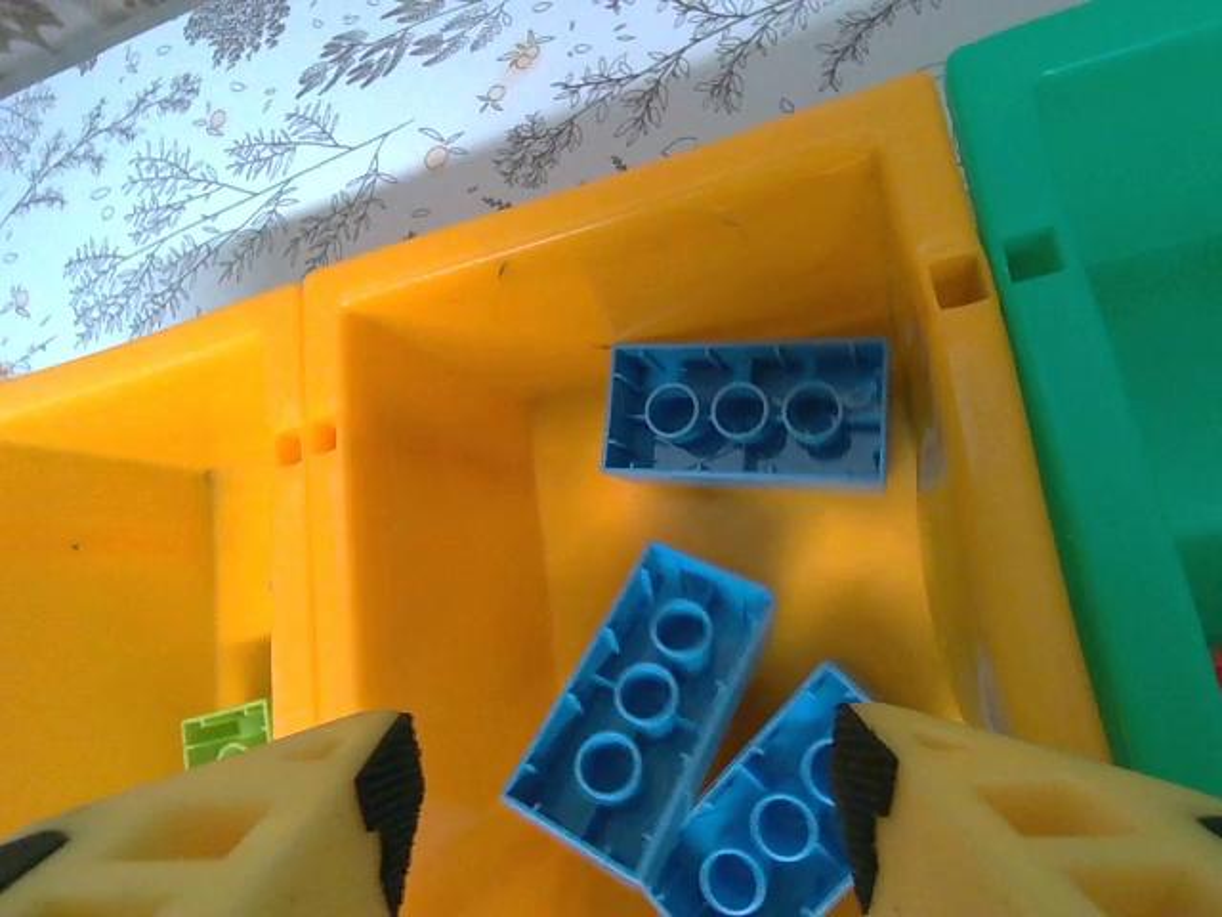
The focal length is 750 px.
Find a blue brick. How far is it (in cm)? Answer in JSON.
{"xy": [608, 778], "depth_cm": 15.5}
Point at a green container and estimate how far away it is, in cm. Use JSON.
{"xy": [1089, 109], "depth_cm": 11.0}
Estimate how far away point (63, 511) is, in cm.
20.4
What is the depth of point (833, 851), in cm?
14.7
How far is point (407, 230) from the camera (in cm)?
24.2
